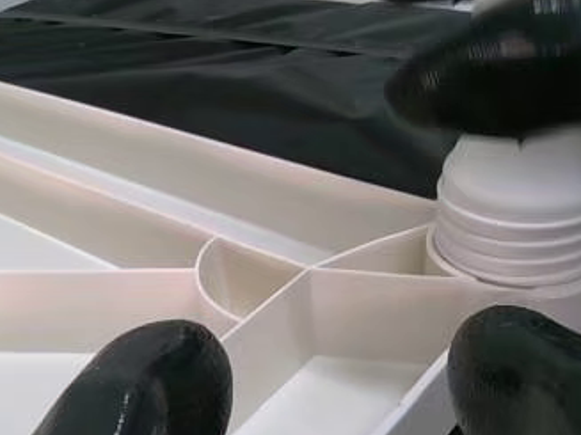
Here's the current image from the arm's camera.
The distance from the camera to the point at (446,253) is 18.2 centimeters.
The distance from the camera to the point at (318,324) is 18.4 centimeters.
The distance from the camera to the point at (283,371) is 17.9 centimeters.
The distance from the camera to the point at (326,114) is 37.9 centimeters.
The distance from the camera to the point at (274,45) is 49.8 centimeters.
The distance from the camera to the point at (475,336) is 9.5 centimeters.
